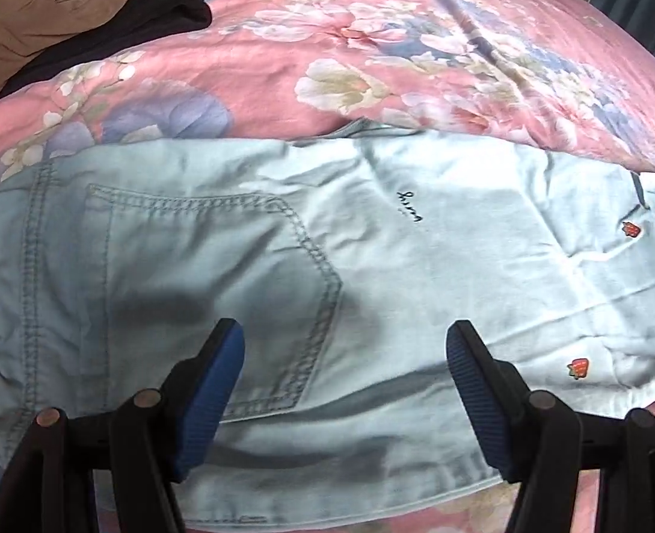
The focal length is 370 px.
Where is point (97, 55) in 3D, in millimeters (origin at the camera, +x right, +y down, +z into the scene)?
(-211, -180, 241)

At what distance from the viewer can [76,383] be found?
119 millimetres

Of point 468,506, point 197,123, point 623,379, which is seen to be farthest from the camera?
point 197,123

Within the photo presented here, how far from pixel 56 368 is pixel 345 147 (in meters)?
0.182

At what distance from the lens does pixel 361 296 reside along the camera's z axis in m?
0.156

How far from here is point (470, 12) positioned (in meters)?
0.378

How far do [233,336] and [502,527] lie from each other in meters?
0.130

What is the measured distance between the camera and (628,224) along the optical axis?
0.210 meters

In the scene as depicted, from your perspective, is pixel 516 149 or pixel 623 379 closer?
pixel 623 379

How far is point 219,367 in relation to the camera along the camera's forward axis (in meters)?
0.093

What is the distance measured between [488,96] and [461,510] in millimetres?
315

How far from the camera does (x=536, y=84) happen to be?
307mm

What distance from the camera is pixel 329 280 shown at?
15.5 centimetres

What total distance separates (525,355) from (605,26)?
38.96 inches

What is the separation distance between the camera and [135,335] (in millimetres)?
132

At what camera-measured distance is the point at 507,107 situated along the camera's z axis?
0.904ft

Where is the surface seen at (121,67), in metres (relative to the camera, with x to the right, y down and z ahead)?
(-0.173, -0.158, 0.236)

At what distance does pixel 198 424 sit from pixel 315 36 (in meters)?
0.332

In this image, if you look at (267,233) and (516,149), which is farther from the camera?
(516,149)

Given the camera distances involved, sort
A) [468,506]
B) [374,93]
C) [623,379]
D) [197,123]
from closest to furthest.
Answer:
1. [468,506]
2. [623,379]
3. [197,123]
4. [374,93]

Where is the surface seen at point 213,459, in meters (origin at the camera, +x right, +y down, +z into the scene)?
(-0.041, 0.069, 0.113)

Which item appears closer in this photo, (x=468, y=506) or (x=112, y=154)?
(x=468, y=506)

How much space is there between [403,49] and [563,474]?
36.5cm
